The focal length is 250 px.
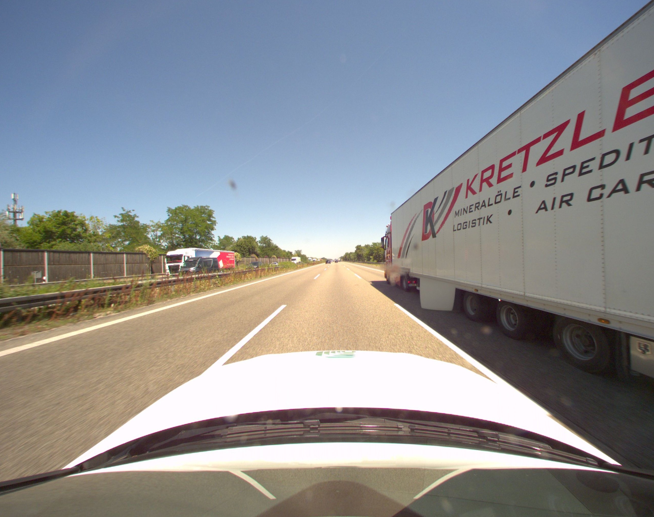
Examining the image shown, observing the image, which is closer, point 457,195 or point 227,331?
point 227,331

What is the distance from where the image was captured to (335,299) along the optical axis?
905 centimetres

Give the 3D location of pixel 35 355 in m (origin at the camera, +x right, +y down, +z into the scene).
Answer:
(-4.66, 1.53, 4.08)

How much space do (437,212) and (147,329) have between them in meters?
8.03

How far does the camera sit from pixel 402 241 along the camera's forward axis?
11252 mm

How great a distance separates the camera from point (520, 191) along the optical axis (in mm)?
3971

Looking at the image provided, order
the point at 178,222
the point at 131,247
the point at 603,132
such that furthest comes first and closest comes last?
the point at 178,222 → the point at 131,247 → the point at 603,132

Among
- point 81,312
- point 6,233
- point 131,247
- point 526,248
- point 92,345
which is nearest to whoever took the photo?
point 526,248

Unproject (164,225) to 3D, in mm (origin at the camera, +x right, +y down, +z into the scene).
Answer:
(-31463, -6315, 48700)

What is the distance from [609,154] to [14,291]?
11.3m

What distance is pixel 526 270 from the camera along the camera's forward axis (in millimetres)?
3936

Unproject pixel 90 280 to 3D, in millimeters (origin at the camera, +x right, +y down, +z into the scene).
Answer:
(-8105, 738, 8696)

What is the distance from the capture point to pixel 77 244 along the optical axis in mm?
28544

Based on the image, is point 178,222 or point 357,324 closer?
point 357,324

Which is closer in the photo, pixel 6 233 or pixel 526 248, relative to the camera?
pixel 526 248

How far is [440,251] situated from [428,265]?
1.10m

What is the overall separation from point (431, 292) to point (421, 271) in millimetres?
932

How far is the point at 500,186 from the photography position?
177 inches

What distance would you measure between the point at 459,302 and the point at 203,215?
191ft

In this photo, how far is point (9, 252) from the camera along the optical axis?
22.9m

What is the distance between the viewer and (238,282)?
17.1 m

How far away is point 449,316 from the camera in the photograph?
6143 mm

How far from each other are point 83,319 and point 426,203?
10384 mm
